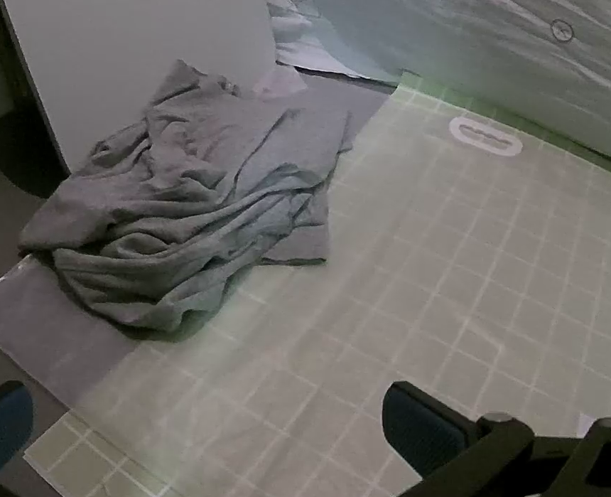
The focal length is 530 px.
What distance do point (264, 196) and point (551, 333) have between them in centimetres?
28.8

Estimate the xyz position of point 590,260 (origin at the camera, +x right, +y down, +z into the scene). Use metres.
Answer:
(0.300, 0.011, 0.501)

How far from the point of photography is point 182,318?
432mm

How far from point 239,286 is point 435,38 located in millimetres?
411

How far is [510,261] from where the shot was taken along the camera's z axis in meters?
0.50

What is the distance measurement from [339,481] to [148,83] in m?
0.46

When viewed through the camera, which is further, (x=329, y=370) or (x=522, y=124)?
(x=522, y=124)

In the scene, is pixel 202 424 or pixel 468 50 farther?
pixel 468 50

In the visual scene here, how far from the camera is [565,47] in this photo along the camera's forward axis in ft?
1.79

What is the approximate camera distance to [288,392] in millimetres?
388

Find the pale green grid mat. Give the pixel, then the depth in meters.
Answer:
(457, 284), 0.472 meters

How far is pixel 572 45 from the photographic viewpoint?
539mm

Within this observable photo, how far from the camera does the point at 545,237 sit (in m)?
0.52

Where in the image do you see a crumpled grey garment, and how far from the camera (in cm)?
(202, 199), 45.1 cm

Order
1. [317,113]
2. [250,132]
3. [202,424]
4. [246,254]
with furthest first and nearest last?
[317,113] > [250,132] > [246,254] > [202,424]

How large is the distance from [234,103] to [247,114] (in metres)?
0.05

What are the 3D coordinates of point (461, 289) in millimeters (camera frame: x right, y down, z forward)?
(141, 36, 467)

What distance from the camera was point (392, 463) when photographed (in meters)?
0.35

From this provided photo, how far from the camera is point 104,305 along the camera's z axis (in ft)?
1.38
